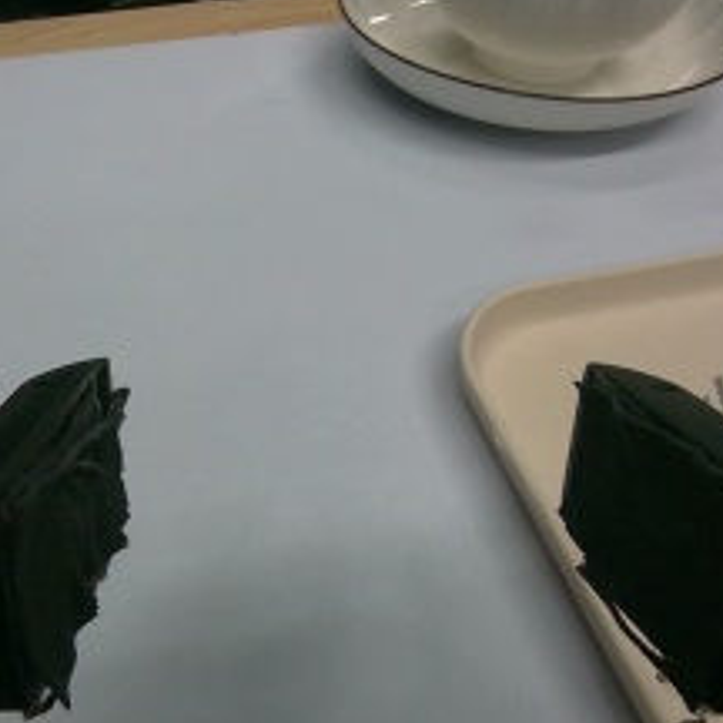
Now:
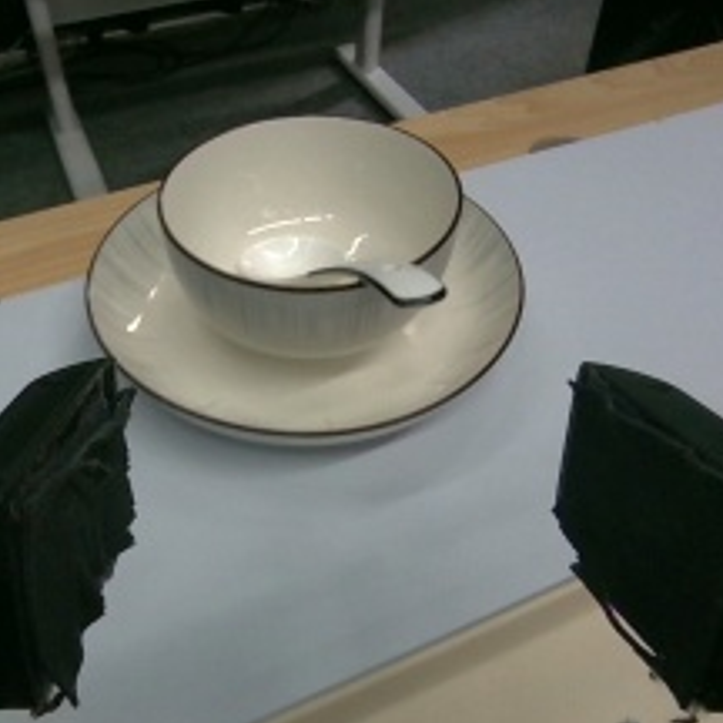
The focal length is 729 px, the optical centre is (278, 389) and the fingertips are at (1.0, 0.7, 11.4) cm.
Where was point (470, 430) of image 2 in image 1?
[691, 148]
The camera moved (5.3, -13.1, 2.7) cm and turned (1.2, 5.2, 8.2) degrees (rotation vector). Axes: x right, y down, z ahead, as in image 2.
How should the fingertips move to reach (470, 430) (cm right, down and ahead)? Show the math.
Match in image 1: (691, 148)
Lens distortion: small
Corrected for the turn = (691, 148) rotated by (-1.2, -5.2, -8.2) degrees = (570, 126)
Shift in y = 126 - 430 = -304 px
Pixels from centre = 126 - 389 = -263 px
Depth = (focal length * move down - pixels from centre * move ahead) / shift = (729 * (-13.1) - (-263) * 2.7) / (-304) = (-9549.9 - (-710.1)) / (-304) = -8839.8 / (-304) = 29.1 cm
Right of the camera = (x - centre x) * depth / focal length = (470 - 278) * 29.1 / 729 = 7.7 cm
Down from the camera = (y - centre y) * depth / focal length = (430 - 389) * 29.1 / 729 = 1.6 cm
Offset = (right, down, depth) - fingertips = (7.7, 1.6, 29.1) - (1.0, 0.7, 11.4) = (6.7, 0.9, 17.7) cm
Is that point where the fingertips would close? no
